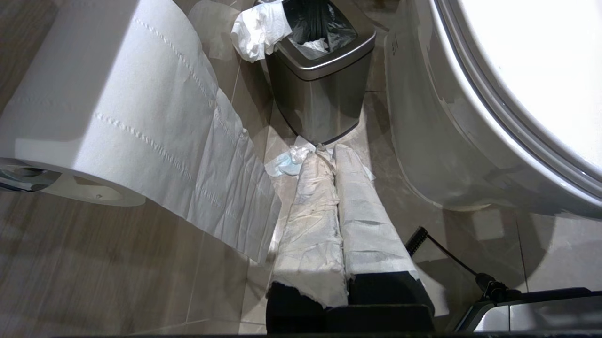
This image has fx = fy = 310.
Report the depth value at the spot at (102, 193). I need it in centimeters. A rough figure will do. About 16 centimeters
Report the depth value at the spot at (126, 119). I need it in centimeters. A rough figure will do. About 14 centimeters
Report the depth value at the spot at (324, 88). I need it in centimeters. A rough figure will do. About 60 centimeters
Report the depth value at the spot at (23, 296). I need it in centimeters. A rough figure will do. About 21 centimeters
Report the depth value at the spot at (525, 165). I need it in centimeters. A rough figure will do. About 32 centimeters
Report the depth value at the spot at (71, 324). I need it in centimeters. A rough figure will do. About 25 centimeters
